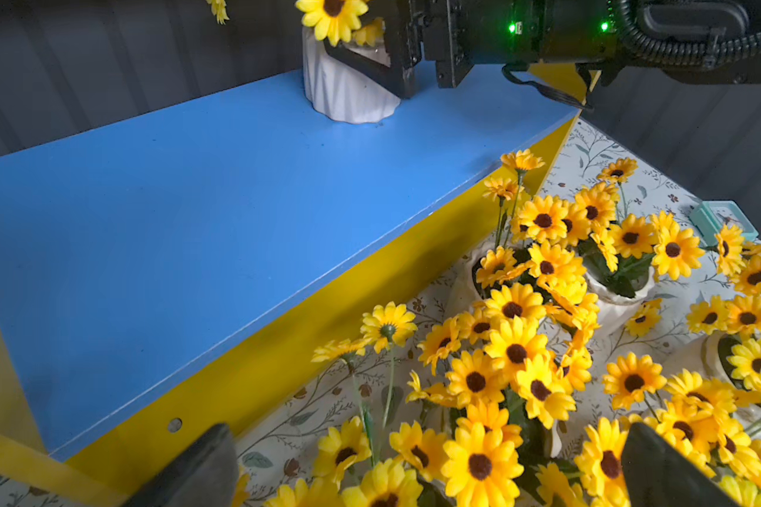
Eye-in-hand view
Q: offset fingertips→the white sunflower pot near x=342, y=94, gripper frame, all three axes
No need to be exact. Tell me briefly.
A: That's 70 millimetres left, 25 millimetres up and 274 millimetres forward.
